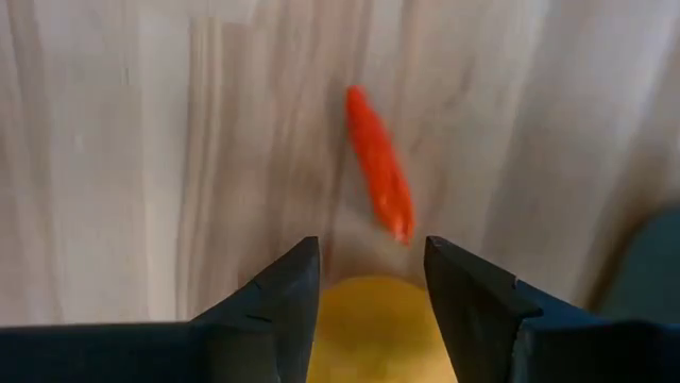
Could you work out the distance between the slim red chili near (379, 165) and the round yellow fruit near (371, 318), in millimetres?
~50 mm

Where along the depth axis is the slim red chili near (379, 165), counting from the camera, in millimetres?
~117 mm

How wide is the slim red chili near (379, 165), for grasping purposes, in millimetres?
~13 mm

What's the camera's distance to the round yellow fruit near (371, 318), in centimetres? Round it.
~11 cm

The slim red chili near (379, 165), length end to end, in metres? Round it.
~0.06 m

